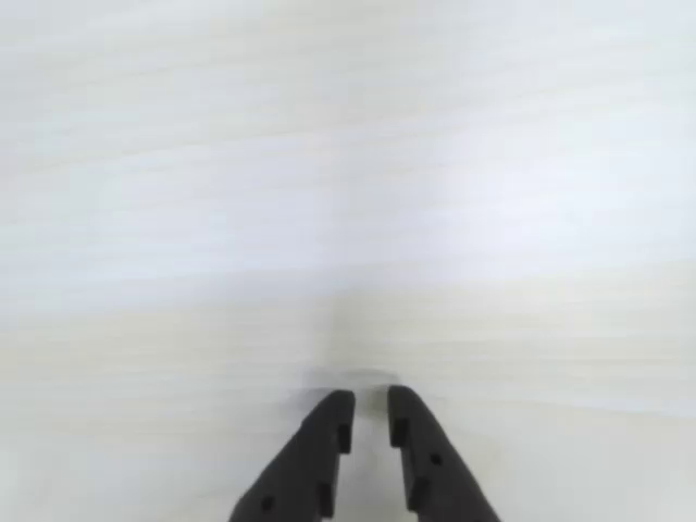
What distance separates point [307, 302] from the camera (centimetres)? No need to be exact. It's roughly 13 cm from the lens.
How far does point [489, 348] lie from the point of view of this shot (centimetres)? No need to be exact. About 12 cm.
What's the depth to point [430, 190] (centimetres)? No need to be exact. Looks like 12 cm.
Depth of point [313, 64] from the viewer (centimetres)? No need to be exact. Point [313, 64] sits about 13 cm away.
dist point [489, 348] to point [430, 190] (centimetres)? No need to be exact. I'd say 5 cm.
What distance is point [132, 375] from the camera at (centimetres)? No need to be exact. Point [132, 375] sits about 14 cm away.
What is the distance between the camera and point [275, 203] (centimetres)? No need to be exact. Somewhere near 13 cm.
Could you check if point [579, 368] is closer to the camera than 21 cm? yes
